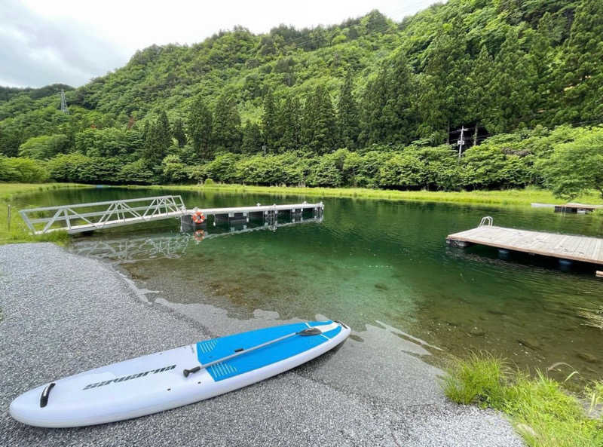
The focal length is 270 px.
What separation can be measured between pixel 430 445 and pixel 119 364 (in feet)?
16.0

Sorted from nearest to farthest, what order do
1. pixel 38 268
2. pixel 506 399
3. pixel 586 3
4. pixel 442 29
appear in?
1. pixel 506 399
2. pixel 38 268
3. pixel 586 3
4. pixel 442 29

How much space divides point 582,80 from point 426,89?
20692 mm

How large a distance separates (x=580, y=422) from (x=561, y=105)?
53.0 meters

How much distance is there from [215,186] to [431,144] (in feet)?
148

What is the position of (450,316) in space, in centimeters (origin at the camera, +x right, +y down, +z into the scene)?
(422, 263, 754)

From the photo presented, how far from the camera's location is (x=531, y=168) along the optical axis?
35.0m

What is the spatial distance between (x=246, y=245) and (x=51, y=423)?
39.4 ft

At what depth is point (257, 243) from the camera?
1573cm

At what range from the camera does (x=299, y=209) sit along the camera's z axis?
92.8ft

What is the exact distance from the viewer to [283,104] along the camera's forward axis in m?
65.6

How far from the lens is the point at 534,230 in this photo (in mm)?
17781

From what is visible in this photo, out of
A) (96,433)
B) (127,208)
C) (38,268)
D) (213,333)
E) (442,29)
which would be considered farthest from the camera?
(442,29)

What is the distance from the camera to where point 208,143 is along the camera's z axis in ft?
226

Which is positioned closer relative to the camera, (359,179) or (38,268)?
(38,268)

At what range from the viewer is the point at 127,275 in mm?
10000

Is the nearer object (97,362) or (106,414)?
(106,414)

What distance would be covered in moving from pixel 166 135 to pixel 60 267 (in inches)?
2746

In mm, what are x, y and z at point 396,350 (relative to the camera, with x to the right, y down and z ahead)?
(2122, 2835, 5918)

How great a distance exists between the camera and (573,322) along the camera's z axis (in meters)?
7.22

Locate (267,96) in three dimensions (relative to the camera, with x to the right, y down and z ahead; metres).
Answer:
(-8.14, -30.92, 64.56)

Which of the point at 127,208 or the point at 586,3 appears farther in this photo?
the point at 586,3

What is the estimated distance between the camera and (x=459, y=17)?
2092 inches
